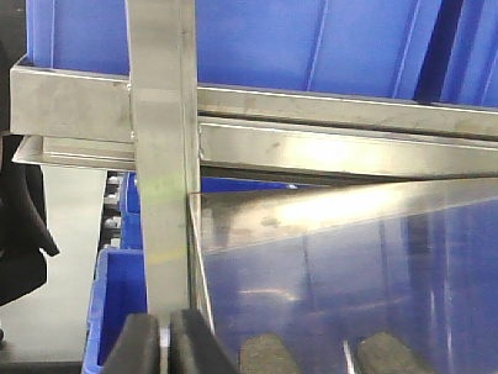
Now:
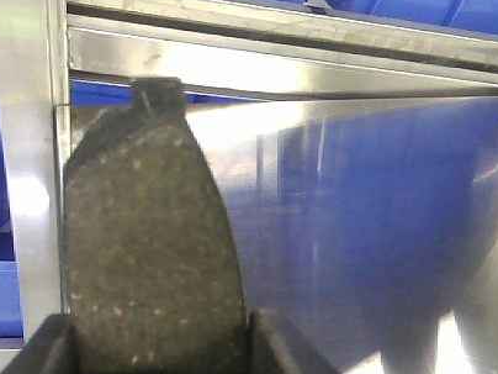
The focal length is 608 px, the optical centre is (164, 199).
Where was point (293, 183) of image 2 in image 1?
[421, 237]
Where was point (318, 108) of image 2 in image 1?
[436, 187]
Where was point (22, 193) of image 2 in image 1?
[159, 281]
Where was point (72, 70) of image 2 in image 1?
[202, 163]
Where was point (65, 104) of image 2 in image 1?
[197, 192]
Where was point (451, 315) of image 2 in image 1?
out of view
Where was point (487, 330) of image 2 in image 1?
out of view
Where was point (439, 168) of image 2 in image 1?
out of view
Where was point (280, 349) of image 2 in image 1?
on the gripper
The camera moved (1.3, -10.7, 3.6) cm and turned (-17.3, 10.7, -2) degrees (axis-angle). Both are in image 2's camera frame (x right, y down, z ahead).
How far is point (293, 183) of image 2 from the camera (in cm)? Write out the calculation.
In image 1: (421, 237)
Lens distortion: small
Without the rotation = (421, 237) rotated by (17.3, -10.7, 2) degrees = (301, 60)
Disparity in y = 60 - 183 = -123 px
Pixels from centre = 60 - 199 = -139 px
Depth = (focal length * move down - pixels from centre * move ahead) / disparity = (608 * (-10.7) - (-139) * 3.6) / (-123) = (-6505.6 - (-500.4)) / (-123) = -6005.2 / (-123) = 48.8 cm
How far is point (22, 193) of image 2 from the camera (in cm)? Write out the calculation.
In image 1: (159, 281)
Lens distortion: small
Without the rotation = (159, 281) rotated by (17.3, -10.7, 2) degrees = (43, 93)
Disparity in y = 93 - 193 = -100 px
Pixels from centre = 93 - 199 = -106 px
Depth = (focal length * move down - pixels from centre * move ahead) / disparity = (608 * (-10.7) - (-106) * 3.6) / (-100) = (-6505.6 - (-381.6)) / (-100) = -6124 / (-100) = 61.2 cm
